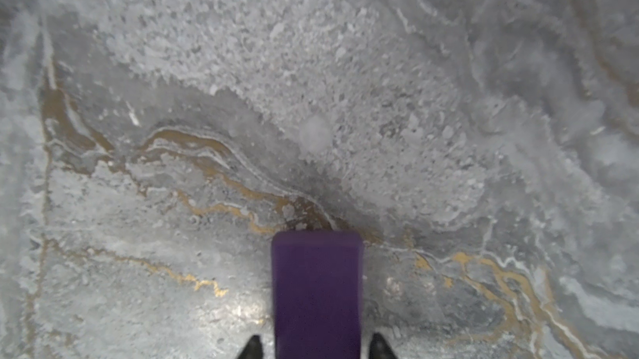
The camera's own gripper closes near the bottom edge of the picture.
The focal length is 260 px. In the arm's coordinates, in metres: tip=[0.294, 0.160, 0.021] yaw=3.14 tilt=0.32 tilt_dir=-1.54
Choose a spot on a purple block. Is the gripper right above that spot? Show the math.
Purple block: pixel (316, 297)
Going straight down, the gripper lands at: (321, 350)
Offset right in the picture ≈ -0.001 m
Offset up in the picture ≈ 0.024 m
Picture right, in the arm's axes = (cos(yaw), sin(yaw)) = (cos(3.14), sin(3.14)) = (-1.000, 0.002)
Picture up, in the arm's axes = (-sin(yaw), cos(yaw)) = (-0.002, -1.000)
Move = offset right × picture right + offset up × picture up = -0.001 × (-1.000, 0.002) + 0.024 × (-0.002, -1.000) = (0.001, -0.024) m
Target = tip + move = (0.294, 0.160) + (0.001, -0.024) = (0.295, 0.136) m
Distance to move = √(0.001² + (-0.024)²) = 0.024 m
Lined up (within 0.02 m)? 0.024 ≥ 0.02, so no
